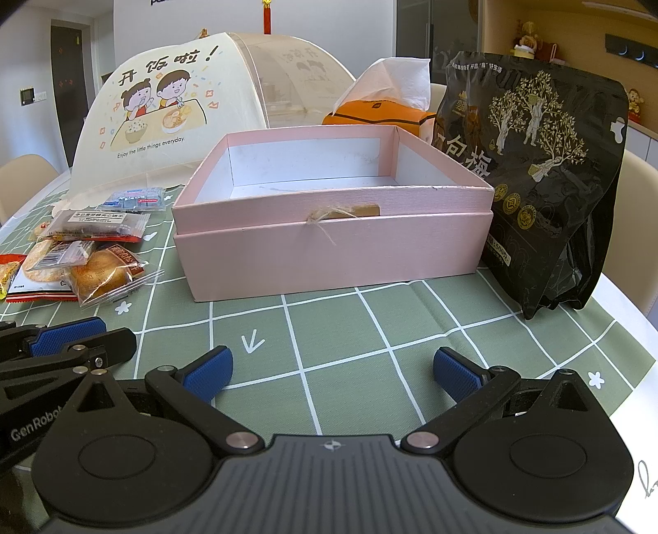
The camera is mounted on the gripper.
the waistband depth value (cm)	No waistband in this image
the spot at pixel (103, 470) vs the tall black snack bag nearer	spot at pixel (103, 470)
sensor-to-orange tissue box distance (cm)	35
